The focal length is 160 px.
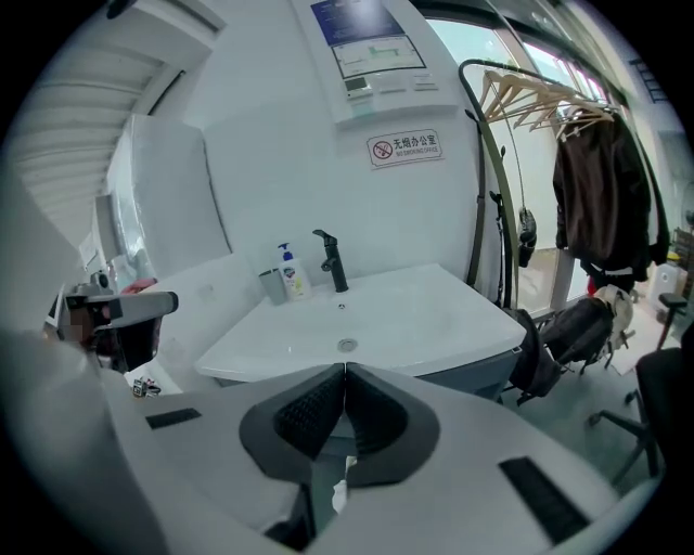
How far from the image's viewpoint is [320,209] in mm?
566

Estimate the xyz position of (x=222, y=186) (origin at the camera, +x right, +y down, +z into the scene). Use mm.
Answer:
(-560, -416, 568)

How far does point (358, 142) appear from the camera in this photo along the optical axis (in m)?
0.465

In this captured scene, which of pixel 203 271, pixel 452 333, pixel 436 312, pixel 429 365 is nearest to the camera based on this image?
pixel 429 365

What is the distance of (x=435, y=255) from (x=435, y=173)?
0.290m

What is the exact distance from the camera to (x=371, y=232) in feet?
1.873

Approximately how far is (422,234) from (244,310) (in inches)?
29.46

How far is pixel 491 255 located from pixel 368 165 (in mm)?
556

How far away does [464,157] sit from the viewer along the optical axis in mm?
419

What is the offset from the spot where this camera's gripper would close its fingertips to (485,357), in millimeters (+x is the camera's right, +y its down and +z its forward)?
(228, 72, 96)

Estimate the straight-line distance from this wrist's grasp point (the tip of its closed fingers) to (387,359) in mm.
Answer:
181

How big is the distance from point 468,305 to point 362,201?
0.455 m

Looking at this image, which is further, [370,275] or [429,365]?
[370,275]

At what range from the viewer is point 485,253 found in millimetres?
496

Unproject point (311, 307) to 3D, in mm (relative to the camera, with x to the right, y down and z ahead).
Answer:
(-115, 89, 509)

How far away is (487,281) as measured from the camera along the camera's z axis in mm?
530

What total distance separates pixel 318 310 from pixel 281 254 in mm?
232

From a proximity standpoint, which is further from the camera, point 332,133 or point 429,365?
point 332,133

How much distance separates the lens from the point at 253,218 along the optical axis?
606 millimetres

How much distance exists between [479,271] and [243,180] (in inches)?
40.01

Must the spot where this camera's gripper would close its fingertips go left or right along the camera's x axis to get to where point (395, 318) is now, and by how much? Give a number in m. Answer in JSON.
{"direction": "right", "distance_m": 0.115}

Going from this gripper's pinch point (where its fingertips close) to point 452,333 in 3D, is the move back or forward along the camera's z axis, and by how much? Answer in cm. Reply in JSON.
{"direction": "forward", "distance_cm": 15.0}

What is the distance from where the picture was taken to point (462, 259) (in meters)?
0.548

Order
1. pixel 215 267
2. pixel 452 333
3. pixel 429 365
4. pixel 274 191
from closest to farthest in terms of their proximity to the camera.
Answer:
pixel 429 365 → pixel 452 333 → pixel 215 267 → pixel 274 191

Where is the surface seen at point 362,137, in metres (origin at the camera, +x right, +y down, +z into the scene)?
(0.051, -0.491, 0.456)

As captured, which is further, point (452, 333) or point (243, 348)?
point (243, 348)

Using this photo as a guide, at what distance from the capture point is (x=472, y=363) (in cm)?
20.7
